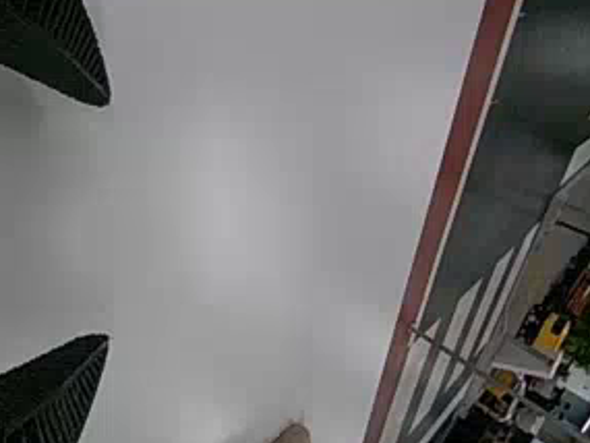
- Now determine: the spot at column 491, row 224 or the spot at column 543, row 371, which is farther from the camera? Return JSON.
- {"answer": "spot at column 543, row 371"}
- camera to the spot at column 553, row 406 distance pls
[m] Roughly is fine. Return JSON.
- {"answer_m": 9.5}
- Looking at this photo, what's the depth of the spot at column 466, row 396 (m)? Roughly is fine. Return JSON.
- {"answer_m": 7.2}
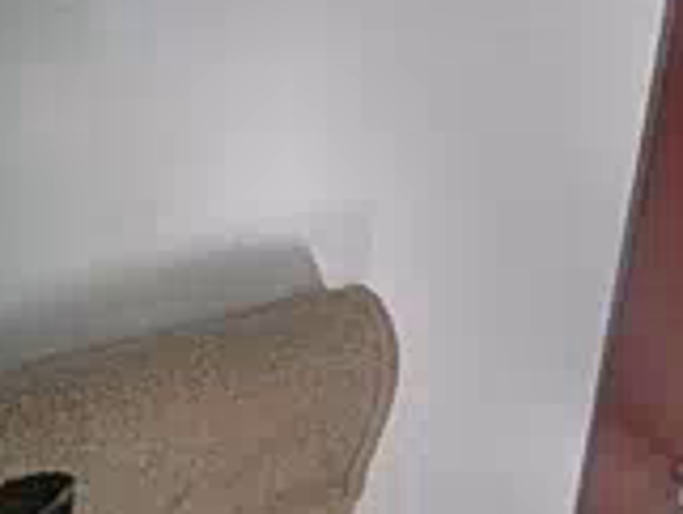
- Now determine: the spot at column 613, row 346 or the spot at column 239, row 210, which is farther from the camera? Return JSON.
- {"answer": "spot at column 613, row 346"}
- camera to the spot at column 320, row 214 distance pls
[m] Roughly is fine. Return JSON.
- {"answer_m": 0.3}
- Looking at this photo, what's the depth of the spot at column 167, row 108 (m)? Roughly is fine. Return JSON.
- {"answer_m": 0.3}
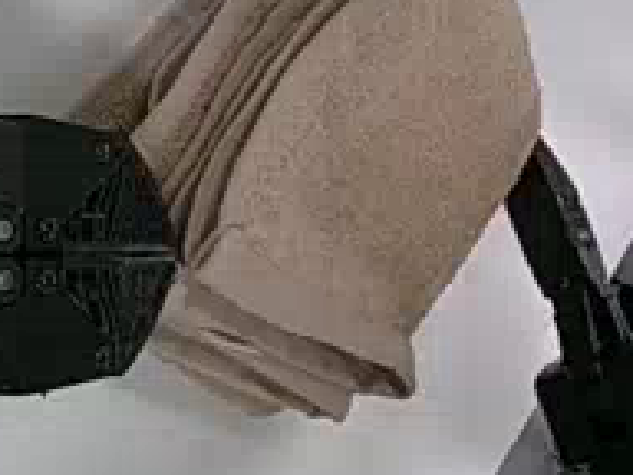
- Now determine: the spot at column 552, row 344 or the spot at column 341, row 166, which is farther from the camera? Return JSON.
- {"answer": "spot at column 552, row 344"}
- camera to the spot at column 426, row 242 distance pls
[m] Roughly is fine. Return JSON.
- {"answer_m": 0.3}
- Looking at this photo, what's the depth of the spot at column 51, row 440 (m)? Roughly is fine. Return JSON.
- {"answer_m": 0.3}
